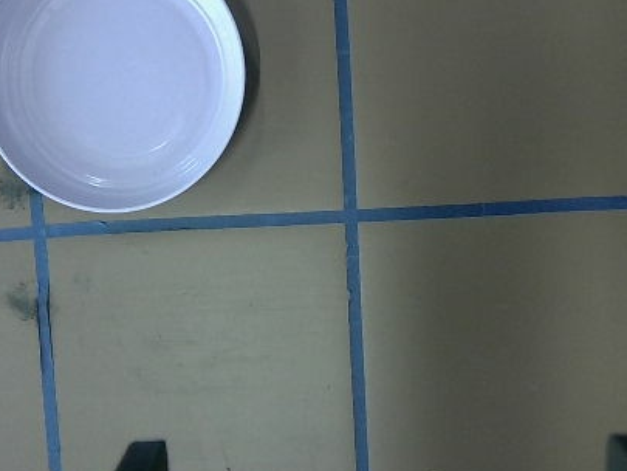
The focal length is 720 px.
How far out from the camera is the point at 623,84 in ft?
1.672

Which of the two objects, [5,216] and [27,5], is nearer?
[27,5]

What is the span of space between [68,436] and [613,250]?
43.9cm

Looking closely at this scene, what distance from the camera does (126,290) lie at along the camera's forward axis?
0.557 m

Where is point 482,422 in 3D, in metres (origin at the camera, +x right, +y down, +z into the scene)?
(0.127, 0.140, 0.546)

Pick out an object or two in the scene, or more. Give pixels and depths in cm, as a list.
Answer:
- lavender plate (110,72): 53.6 cm

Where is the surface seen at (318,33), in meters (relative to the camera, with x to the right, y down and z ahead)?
(0.003, -0.150, 0.523)

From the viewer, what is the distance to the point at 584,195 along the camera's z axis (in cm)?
52.1

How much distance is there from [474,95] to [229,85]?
180mm

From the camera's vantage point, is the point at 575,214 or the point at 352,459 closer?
the point at 575,214

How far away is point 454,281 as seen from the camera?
21.08 inches

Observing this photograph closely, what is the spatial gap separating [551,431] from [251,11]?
386mm

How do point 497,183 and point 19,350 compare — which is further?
point 19,350

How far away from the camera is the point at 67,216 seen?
55.4 centimetres

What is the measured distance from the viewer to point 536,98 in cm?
51.6

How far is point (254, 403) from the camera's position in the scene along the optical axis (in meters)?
0.559

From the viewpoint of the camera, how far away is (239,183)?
0.541 metres

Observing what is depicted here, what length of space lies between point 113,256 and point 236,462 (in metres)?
0.184
